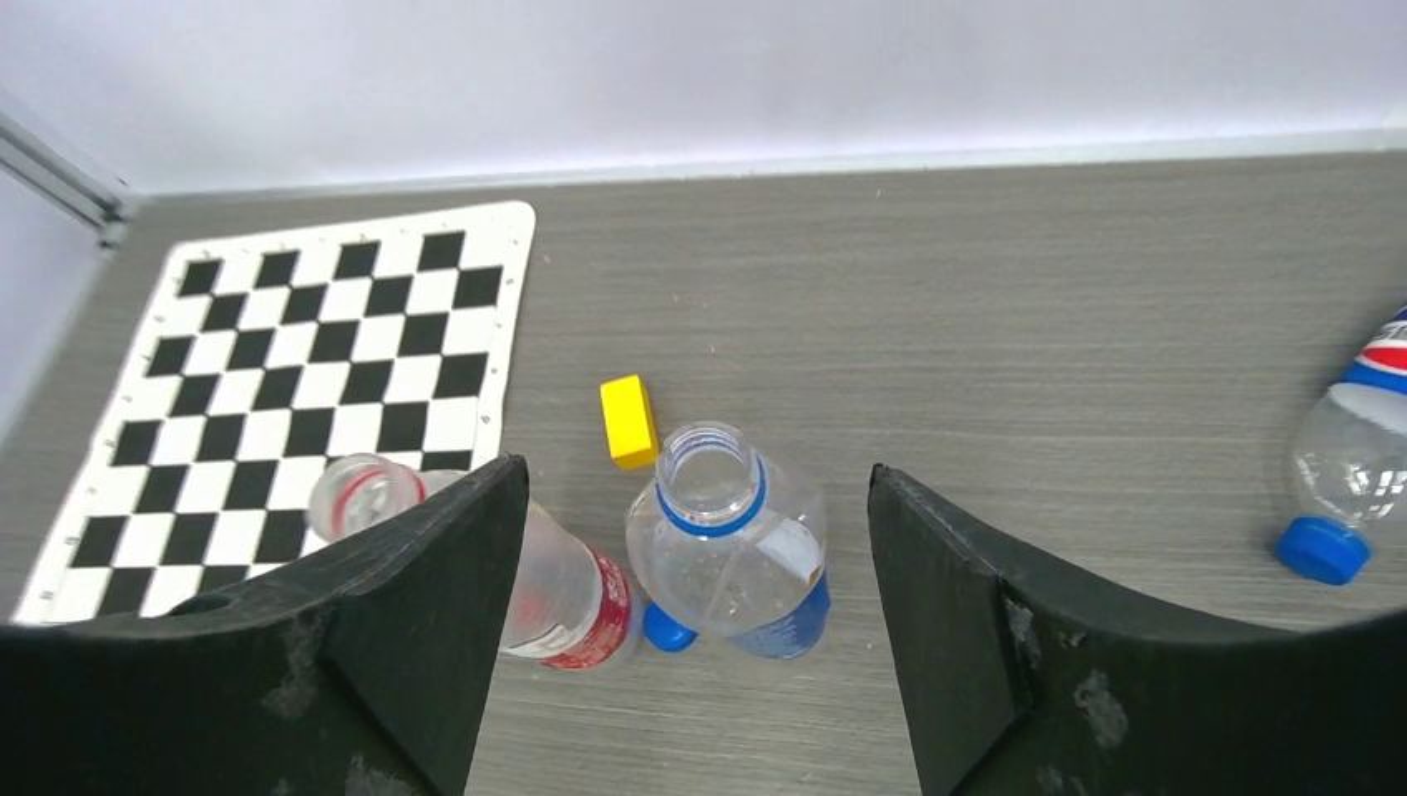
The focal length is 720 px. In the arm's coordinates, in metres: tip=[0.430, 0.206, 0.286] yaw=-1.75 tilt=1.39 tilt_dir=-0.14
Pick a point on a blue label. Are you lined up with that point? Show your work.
Blue label: at (783, 637)
Spot straight below the gripper: (766, 602)
Offset right in the picture ≈ 0.001 m
Offset up in the picture ≈ -0.003 m
Picture right, in the arm's axes = (cos(yaw), sin(yaw)) = (cos(-1.75), sin(-1.75)) = (-0.178, -0.984)
Picture up, in the arm's axes = (-sin(yaw), cos(yaw)) = (0.984, -0.178)
Move = offset right × picture right + offset up × picture up = 0.001 × (-0.178, -0.984) + (-0.003) × (0.984, -0.178) = (-0.003, 0.000) m
Goal = tip + move = (0.430, 0.206) + (-0.003, 0.000) = (0.427, 0.206) m
Length of the move = √((-0.003)² + 0.000²) = 0.003 m
Lined up (within 0.02 m)? 0.003 < 0.02, so yes
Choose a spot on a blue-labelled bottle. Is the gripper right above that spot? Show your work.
Blue-labelled bottle: at (1351, 443)
Spot straight below the gripper: (766, 602)
Offset right in the picture ≈ 0.285 m
Offset up in the picture ≈ 0.098 m
Picture right, in the arm's axes = (cos(yaw), sin(yaw)) = (cos(-1.75), sin(-1.75)) = (-0.178, -0.984)
Picture up, in the arm's axes = (-sin(yaw), cos(yaw)) = (0.984, -0.178)
Move = offset right × picture right + offset up × picture up = 0.285 × (-0.178, -0.984) + 0.098 × (0.984, -0.178) = (0.046, -0.298) m
Goal = tip + move = (0.430, 0.206) + (0.046, -0.298) = (0.476, -0.092) m
Length of the move = √(0.046² + (-0.298)²) = 0.302 m
Lined up (within 0.02 m)? 0.302 ≥ 0.02, so no
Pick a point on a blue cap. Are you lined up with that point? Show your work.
Blue cap: at (1321, 548)
Spot straight below the gripper: (766, 602)
Offset right in the picture ≈ 0.243 m
Offset up in the picture ≈ 0.041 m
Picture right, in the arm's axes = (cos(yaw), sin(yaw)) = (cos(-1.75), sin(-1.75)) = (-0.178, -0.984)
Picture up, in the arm's axes = (-sin(yaw), cos(yaw)) = (0.984, -0.178)
Move = offset right × picture right + offset up × picture up = 0.243 × (-0.178, -0.984) + 0.041 × (0.984, -0.178) = (-0.003, -0.246) m
Goal = tip + move = (0.430, 0.206) + (-0.003, -0.246) = (0.427, -0.040) m
Length of the move = √((-0.003)² + (-0.246)²) = 0.246 m
Lined up (within 0.02 m)? 0.246 ≥ 0.02, so no
